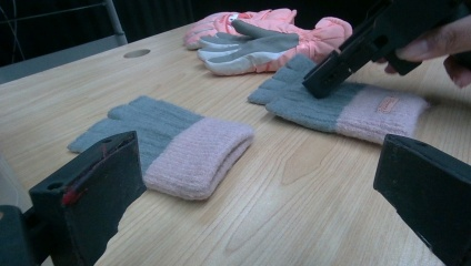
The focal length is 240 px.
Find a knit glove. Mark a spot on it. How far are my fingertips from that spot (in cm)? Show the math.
Where the fingertips would meet: at (256, 149), depth: about 11.4 cm
Knit glove: at (367, 112), depth: about 20.2 cm
Forward = object depth - fingertip depth = 20.2 - 11.4 = 8.8 cm
Right of the fingertips: about 10.1 cm
Down from the fingertips: about -2.5 cm
Total distance = sqrt(forward^2 + right^2 + down^2) = sqrt(8.8^2 + 10.1^2 + (-2.5)^2) = 13.6 cm
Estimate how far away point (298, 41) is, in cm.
30.3
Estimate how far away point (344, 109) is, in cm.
21.2
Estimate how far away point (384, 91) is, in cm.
22.3
